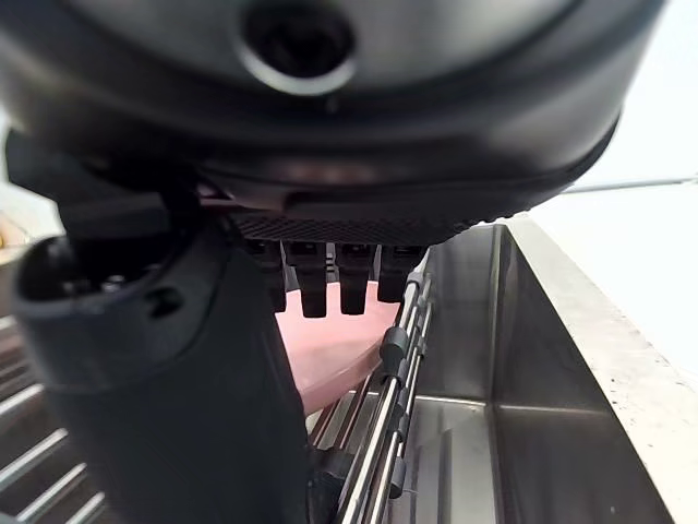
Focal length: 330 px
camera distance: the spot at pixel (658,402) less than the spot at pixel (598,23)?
no

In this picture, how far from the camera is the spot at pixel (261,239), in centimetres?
9.7 cm

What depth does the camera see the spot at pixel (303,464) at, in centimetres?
8.4 cm

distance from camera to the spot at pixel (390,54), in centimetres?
4.6 cm

